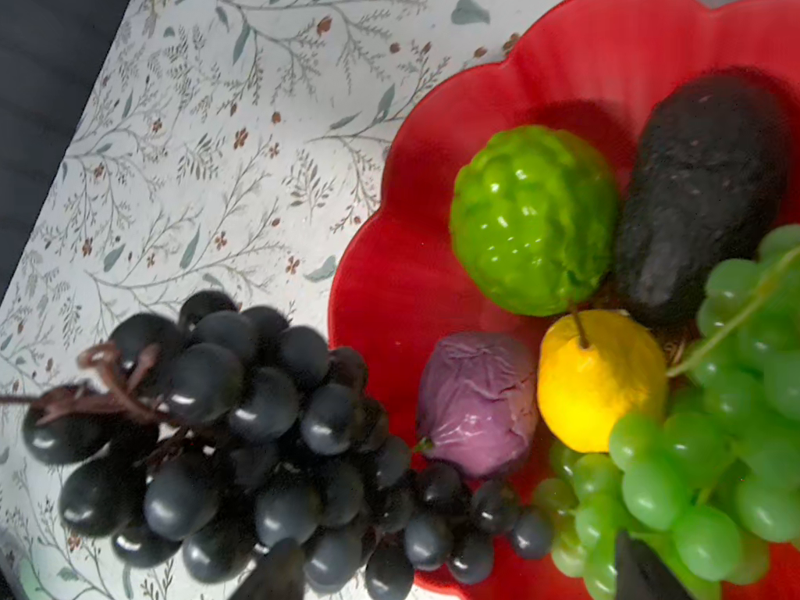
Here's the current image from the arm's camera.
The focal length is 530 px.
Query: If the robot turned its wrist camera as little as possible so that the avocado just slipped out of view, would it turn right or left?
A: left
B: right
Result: A
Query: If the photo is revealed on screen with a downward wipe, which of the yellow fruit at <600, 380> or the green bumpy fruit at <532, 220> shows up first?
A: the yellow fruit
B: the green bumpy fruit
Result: B
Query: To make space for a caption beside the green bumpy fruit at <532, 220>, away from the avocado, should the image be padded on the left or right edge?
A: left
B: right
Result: A
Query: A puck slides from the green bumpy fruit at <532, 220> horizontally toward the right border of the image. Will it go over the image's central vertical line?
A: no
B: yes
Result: A
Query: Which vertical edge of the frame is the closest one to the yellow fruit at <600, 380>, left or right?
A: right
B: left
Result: A
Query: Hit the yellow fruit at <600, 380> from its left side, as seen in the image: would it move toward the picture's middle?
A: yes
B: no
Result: B
